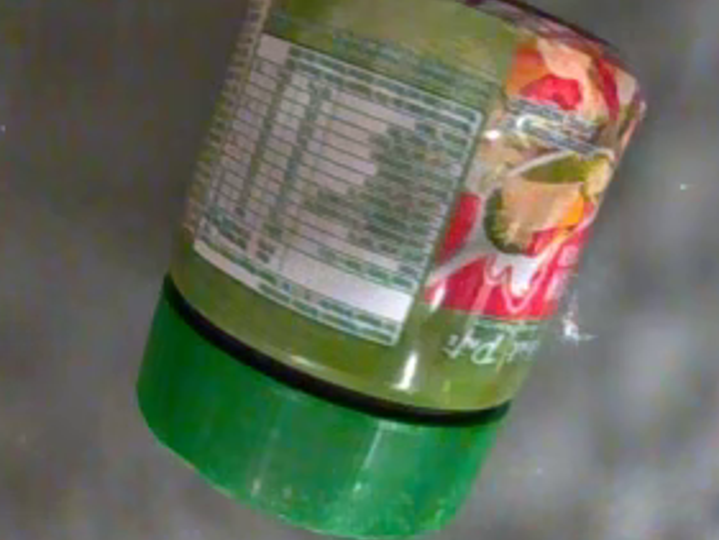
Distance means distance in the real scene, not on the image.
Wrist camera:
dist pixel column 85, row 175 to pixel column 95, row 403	0.06 metres.
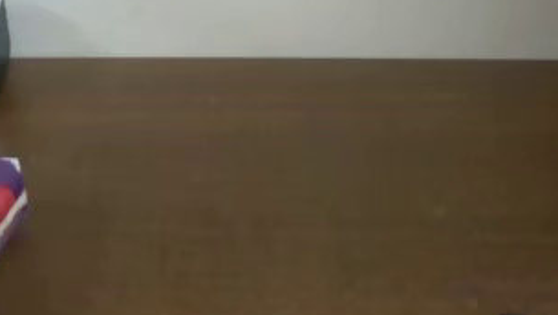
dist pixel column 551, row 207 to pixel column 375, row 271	0.15 metres.
